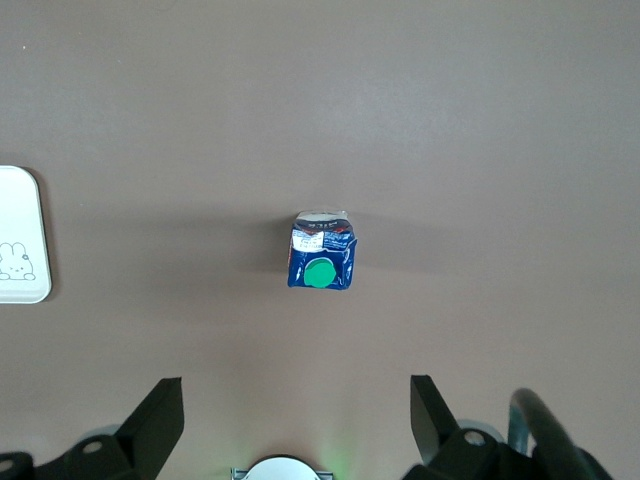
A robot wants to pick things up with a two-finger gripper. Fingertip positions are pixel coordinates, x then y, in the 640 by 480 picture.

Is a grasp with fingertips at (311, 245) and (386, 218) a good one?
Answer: No

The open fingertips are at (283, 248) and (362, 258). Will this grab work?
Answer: Yes

